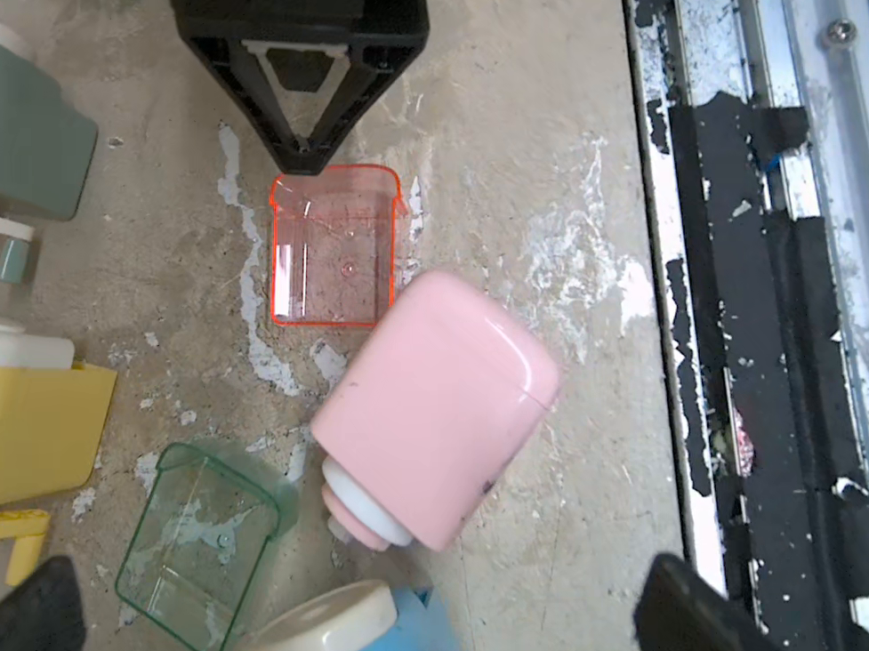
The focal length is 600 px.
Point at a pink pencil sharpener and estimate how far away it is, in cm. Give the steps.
Pixel: (436, 408)
Opposite edges: (339, 537), (505, 310)
Apparent size = √((505 − 339)² + (537 − 310)²) = 281 px
Physical size ≈ 8.0 cm
Depth = focal length × physical size ÷ apparent size = 600 × 8.0 ÷ 281 = 17.1 cm
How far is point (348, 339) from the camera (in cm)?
26.3
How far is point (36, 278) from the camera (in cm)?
30.4
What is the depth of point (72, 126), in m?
0.29
